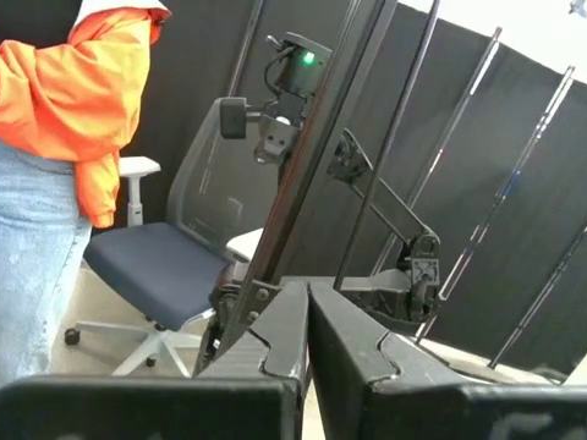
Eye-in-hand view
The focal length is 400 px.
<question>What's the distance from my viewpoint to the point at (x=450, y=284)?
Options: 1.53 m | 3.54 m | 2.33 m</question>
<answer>2.33 m</answer>
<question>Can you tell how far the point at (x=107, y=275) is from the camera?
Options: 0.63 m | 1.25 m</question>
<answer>1.25 m</answer>
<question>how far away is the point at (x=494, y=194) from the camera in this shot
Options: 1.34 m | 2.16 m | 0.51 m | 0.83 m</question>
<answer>2.16 m</answer>
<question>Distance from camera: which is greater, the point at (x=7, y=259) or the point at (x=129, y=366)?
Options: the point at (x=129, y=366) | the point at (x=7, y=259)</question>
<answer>the point at (x=129, y=366)</answer>
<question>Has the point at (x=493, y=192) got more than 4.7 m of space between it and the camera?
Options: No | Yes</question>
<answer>No</answer>
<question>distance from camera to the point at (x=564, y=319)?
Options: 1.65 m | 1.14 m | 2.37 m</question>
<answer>2.37 m</answer>
